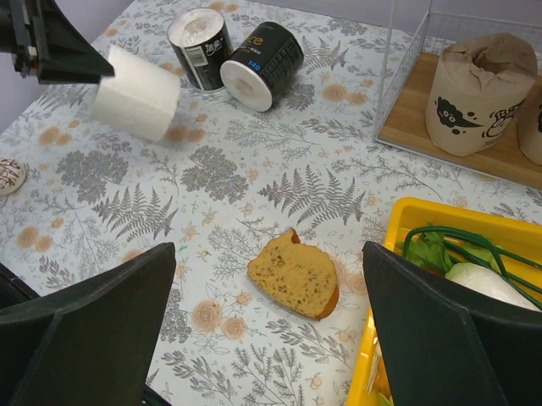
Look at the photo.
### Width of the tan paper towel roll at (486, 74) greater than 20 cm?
no

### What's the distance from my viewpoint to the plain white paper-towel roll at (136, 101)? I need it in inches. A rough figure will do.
about 18 in

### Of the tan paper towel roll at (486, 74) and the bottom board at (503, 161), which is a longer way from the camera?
the bottom board

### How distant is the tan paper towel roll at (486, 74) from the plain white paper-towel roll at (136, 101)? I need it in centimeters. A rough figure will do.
about 43 cm

